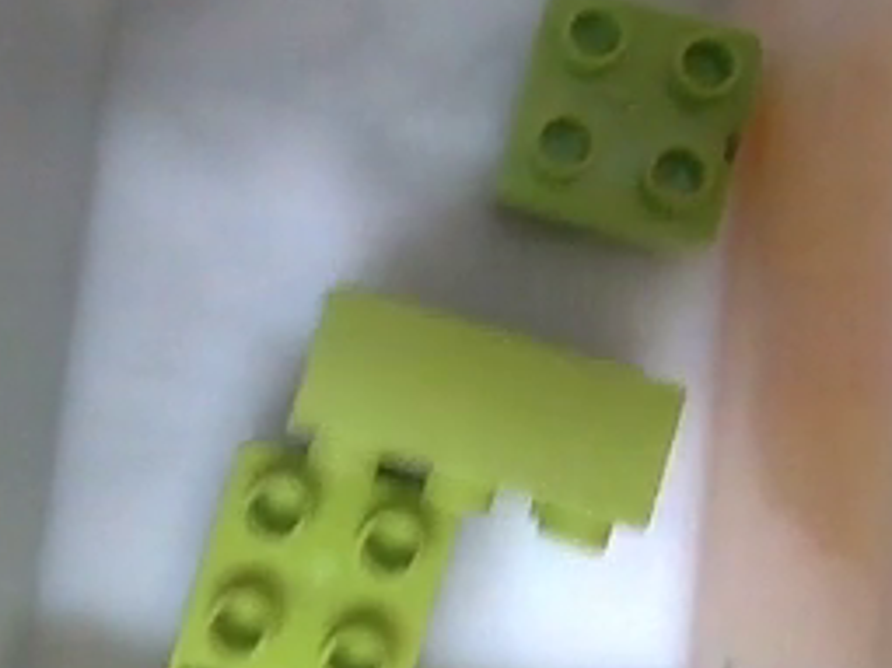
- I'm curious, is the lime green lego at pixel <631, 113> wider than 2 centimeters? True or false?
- true
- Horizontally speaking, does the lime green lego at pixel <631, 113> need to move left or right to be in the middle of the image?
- left
